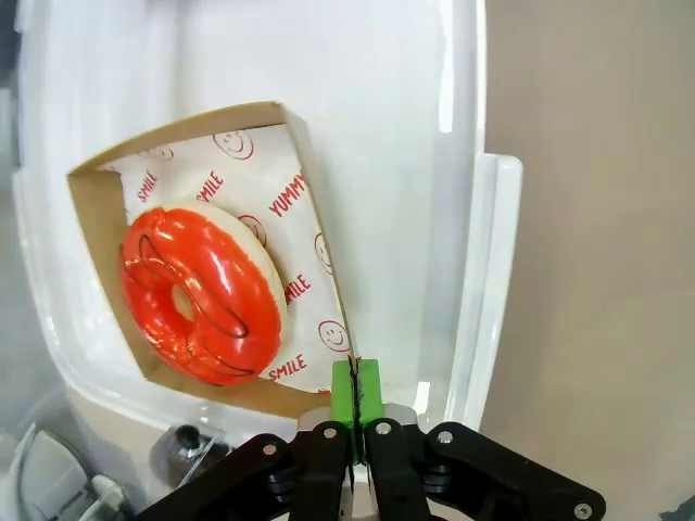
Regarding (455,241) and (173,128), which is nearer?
(173,128)

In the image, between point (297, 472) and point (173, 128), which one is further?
point (173, 128)

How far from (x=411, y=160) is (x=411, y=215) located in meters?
0.025

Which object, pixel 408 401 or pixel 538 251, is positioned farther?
pixel 408 401

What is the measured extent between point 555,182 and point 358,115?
0.312 ft

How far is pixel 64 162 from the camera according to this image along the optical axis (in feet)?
0.682

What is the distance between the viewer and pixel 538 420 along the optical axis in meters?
0.201

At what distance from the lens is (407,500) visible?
73 mm

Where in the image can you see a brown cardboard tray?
(290, 152)

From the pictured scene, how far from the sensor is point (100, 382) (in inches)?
9.76

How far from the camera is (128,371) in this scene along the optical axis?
0.798ft

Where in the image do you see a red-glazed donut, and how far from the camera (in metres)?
[201,293], 0.151 metres

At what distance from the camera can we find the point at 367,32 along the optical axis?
0.151 metres

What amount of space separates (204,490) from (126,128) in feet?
0.635

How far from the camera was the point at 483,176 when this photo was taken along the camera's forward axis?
0.145m

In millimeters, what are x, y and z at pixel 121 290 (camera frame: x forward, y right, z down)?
(190, -123, 14)

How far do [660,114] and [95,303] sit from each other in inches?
14.11

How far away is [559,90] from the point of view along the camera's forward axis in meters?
0.147

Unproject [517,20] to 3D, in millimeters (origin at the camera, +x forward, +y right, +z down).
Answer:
(141, 77, -110)
